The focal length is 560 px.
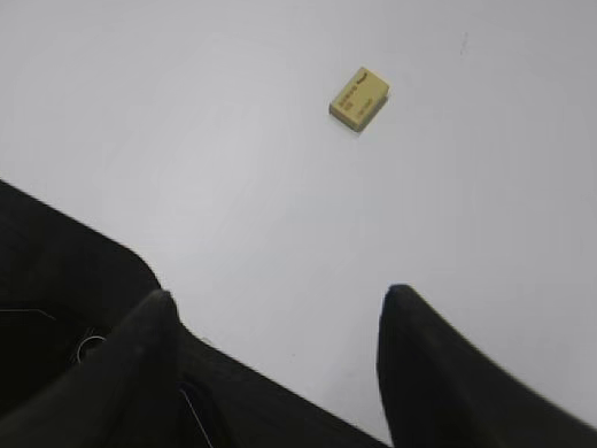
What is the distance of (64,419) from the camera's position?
73 mm

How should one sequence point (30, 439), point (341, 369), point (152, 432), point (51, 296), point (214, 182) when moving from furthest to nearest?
point (51, 296) > point (214, 182) > point (341, 369) > point (152, 432) > point (30, 439)

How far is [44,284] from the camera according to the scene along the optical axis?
1.00 metres

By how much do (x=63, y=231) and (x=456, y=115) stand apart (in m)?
0.87

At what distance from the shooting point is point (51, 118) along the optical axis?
1.087ft

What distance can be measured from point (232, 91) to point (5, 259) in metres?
0.84

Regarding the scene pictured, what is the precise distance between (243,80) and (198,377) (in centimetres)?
73.9

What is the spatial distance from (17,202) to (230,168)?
2.805 feet

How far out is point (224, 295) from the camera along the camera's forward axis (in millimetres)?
308

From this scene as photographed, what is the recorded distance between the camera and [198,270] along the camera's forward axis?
31.1 cm

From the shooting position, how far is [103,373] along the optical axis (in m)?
0.09

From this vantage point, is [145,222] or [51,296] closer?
[145,222]

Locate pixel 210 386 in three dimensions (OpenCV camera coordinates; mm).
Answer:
(-151, 279, 973)

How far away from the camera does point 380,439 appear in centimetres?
29.3

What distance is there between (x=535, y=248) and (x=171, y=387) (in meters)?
0.26

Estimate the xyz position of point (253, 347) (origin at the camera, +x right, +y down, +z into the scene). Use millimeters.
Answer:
(-24, 66, 302)

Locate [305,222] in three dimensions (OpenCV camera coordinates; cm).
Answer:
(0.4, -0.1, 32.1)

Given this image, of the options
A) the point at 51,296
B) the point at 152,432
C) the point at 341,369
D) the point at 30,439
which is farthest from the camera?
the point at 51,296

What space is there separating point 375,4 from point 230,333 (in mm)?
223

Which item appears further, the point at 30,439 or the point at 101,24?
the point at 101,24

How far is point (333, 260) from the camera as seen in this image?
1.035ft

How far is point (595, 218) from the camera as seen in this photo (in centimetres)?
32.7

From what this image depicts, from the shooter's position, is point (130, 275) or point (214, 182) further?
point (130, 275)
